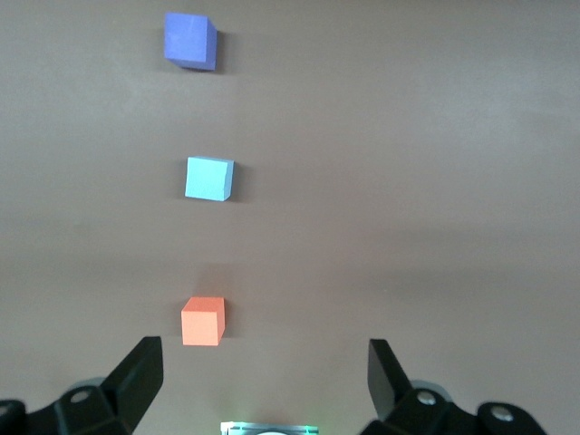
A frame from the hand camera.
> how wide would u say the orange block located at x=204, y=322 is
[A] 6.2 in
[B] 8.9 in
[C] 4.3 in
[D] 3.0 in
D
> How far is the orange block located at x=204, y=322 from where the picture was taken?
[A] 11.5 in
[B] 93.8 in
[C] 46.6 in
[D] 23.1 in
D
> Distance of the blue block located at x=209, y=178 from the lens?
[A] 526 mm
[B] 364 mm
A
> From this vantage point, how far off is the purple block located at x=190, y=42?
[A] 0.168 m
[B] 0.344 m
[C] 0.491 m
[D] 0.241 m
C
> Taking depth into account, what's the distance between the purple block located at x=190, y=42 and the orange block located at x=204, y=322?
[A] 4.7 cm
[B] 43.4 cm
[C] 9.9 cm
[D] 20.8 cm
B
